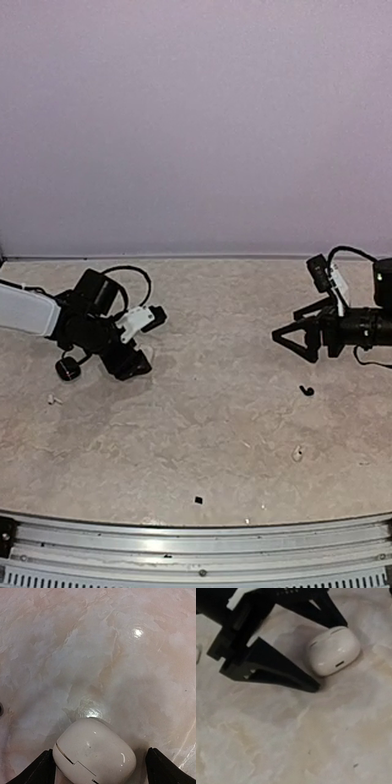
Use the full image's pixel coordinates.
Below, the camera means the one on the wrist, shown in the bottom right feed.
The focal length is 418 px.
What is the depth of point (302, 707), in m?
0.379
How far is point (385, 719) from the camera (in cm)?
33.9
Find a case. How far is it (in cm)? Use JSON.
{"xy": [334, 649], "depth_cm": 38.2}
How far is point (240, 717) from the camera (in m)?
0.398
